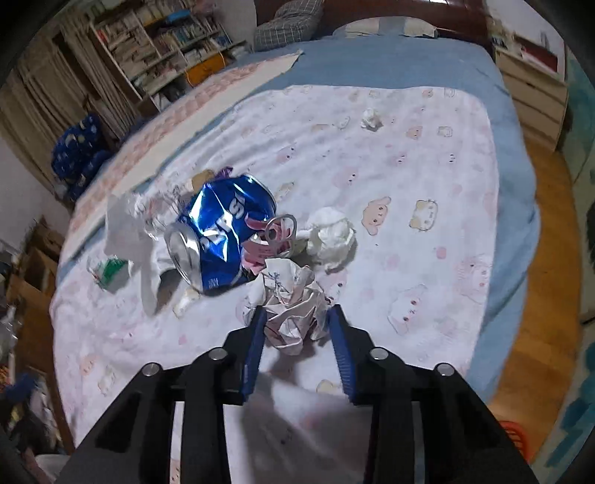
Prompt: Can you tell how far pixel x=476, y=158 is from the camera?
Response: 0.143 metres

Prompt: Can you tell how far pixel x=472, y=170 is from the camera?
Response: 0.138 metres

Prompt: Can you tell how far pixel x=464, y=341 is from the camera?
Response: 0.088 metres

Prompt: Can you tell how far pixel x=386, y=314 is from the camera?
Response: 0.116 metres

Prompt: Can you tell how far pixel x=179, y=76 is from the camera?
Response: 1.320 metres

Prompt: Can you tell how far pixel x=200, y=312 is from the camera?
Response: 0.160 metres

